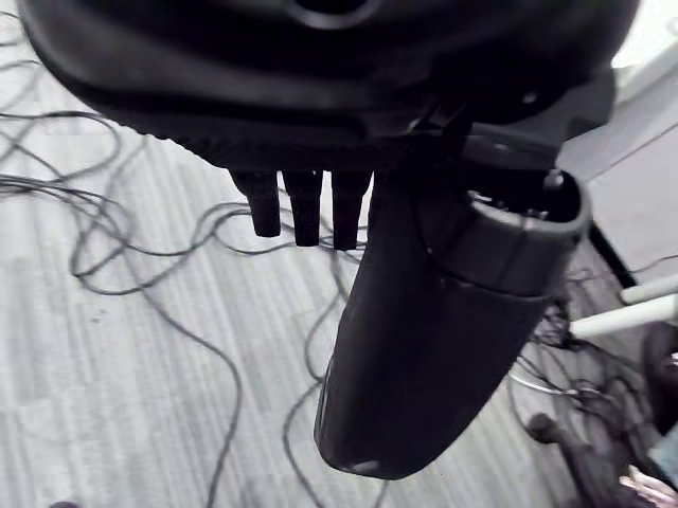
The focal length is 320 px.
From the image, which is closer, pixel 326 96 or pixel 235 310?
pixel 326 96

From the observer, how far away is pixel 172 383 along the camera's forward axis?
21.79 inches

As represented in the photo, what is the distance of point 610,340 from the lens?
109.6cm

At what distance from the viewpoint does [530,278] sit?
0.063 meters

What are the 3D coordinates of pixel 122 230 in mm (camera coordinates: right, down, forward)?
(-452, -76, 625)

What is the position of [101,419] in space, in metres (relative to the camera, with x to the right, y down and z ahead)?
(-0.392, 0.232, 0.495)

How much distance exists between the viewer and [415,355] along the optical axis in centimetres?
7.7

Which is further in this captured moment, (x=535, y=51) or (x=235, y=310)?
(x=235, y=310)

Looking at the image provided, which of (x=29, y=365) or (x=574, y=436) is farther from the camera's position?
(x=574, y=436)

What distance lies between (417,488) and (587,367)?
700 mm

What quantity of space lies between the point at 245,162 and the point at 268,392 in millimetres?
613

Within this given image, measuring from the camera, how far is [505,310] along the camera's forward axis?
66 mm

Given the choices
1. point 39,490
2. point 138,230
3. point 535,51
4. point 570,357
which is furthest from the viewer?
point 570,357

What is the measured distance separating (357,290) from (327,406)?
4.4 centimetres

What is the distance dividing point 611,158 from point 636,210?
20.2cm

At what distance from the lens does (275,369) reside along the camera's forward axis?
0.631 m

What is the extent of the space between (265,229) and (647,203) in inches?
55.71

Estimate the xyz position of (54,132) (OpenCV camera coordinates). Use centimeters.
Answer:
(-61.1, -27.9, 64.5)

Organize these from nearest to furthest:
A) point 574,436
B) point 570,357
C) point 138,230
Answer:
point 138,230 < point 574,436 < point 570,357

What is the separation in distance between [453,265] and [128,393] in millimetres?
635

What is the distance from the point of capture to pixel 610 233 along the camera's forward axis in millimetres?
1222

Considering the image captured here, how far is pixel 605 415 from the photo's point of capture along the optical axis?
0.954 m

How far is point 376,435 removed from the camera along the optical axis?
0.095 meters
